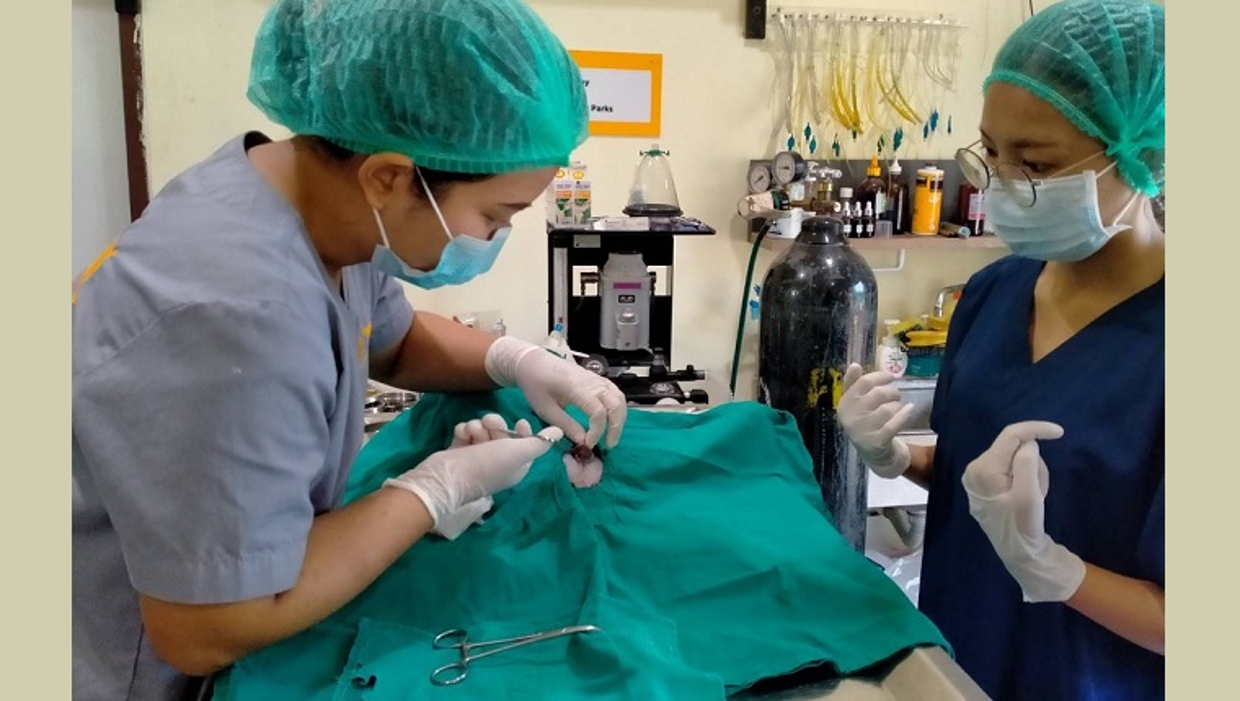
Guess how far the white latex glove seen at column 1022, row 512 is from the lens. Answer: 1.24 meters
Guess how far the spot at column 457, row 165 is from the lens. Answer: 1.17 meters
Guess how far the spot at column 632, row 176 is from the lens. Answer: 2.60 meters
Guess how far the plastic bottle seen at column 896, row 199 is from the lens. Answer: 2.65 meters
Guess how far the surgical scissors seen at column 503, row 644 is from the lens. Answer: 1.08 meters
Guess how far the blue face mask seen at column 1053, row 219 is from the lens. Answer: 1.33 meters
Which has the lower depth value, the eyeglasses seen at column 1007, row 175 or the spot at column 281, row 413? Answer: the spot at column 281, row 413
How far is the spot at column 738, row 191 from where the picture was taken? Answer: 2.65 meters
